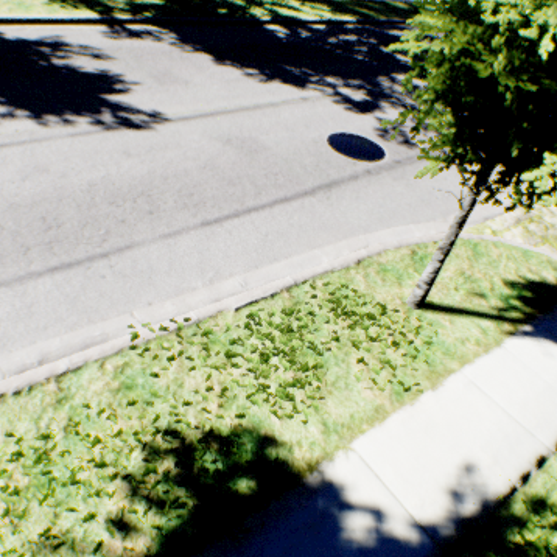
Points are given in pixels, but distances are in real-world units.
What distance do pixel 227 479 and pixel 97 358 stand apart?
1.68 meters

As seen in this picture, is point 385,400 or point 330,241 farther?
point 330,241

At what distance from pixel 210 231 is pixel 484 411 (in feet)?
12.9

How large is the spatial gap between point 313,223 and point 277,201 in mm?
668

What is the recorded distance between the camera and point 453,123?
448cm

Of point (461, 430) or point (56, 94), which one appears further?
point (56, 94)

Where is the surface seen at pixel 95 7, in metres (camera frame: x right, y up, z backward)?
(-4.26, 6.28, -12.09)

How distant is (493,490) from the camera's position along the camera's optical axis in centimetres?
437

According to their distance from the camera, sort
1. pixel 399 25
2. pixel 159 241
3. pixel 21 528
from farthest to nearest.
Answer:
pixel 399 25
pixel 159 241
pixel 21 528

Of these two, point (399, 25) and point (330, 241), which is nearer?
point (330, 241)

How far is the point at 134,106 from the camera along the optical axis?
29.1ft

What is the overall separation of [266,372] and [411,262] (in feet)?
9.93

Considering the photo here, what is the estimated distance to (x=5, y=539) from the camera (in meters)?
3.29

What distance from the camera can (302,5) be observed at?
1639 cm

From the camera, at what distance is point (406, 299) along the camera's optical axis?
6.20 meters

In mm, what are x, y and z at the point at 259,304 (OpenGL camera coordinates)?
(-216, -303, -5590)

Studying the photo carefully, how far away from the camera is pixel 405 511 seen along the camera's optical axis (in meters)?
4.05

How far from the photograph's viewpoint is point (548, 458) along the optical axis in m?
4.78

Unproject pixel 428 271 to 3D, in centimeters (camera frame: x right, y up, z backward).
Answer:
(174, 7, -578)

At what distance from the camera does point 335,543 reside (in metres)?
3.73

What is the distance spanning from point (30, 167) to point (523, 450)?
6905 mm

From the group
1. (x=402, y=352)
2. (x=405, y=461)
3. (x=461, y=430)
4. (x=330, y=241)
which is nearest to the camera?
(x=405, y=461)

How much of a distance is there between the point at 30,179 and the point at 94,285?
220 cm
